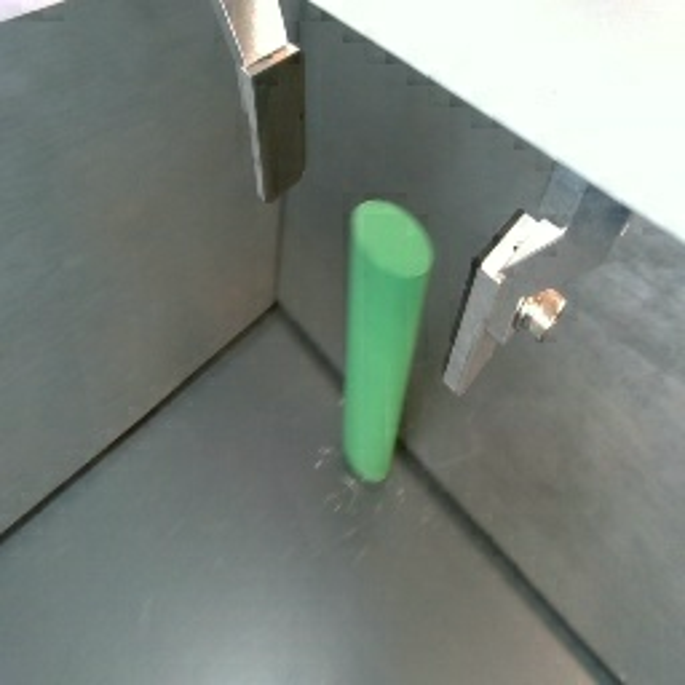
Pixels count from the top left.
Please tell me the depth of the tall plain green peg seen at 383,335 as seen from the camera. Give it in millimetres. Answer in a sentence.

The estimated depth of the tall plain green peg seen at 383,335 from the camera is 202 mm.

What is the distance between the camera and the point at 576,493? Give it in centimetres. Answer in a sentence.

Looking through the camera, the point at 576,493 is about 24.2 cm away.

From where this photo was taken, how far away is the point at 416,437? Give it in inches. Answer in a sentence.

The point at 416,437 appears at a camera distance of 11.5 in.

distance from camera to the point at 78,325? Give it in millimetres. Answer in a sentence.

In camera coordinates, the point at 78,325 has a depth of 284 mm.

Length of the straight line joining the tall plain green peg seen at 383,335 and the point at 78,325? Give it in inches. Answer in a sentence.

The tall plain green peg seen at 383,335 and the point at 78,325 sit about 8.4 in from each other.

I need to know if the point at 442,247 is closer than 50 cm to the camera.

Yep

